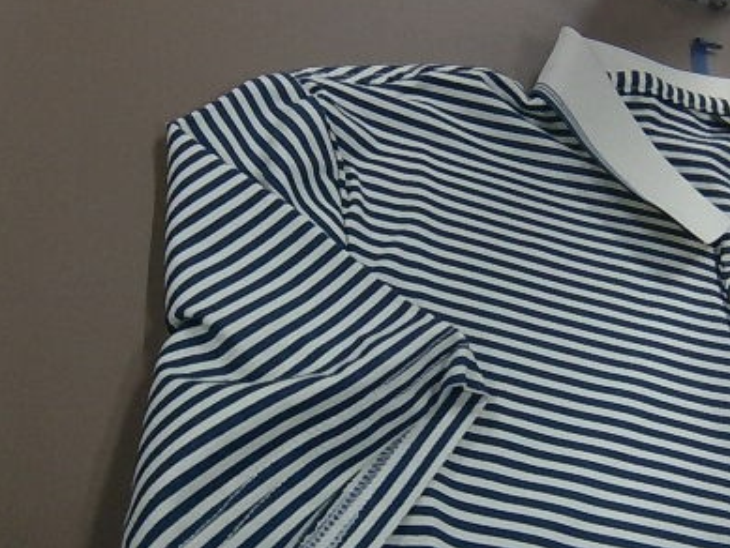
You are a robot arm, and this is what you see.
For my depth test, please say which of the point at 252,421 and the point at 496,278 is the farther object. the point at 496,278
For my depth test, please say which of the point at 614,119 and the point at 137,222 is the farther object. the point at 614,119
For my depth test, please say which of the point at 124,423 and the point at 218,181 is the farther object. the point at 218,181
How far into the scene is the point at 378,348, counting from the camera? 0.278 metres
how far is the point at 252,421 from the point at 378,348 in real life 0.050 metres
Let me check the distance from the point at 496,278 to the point at 218,181. 0.106 metres
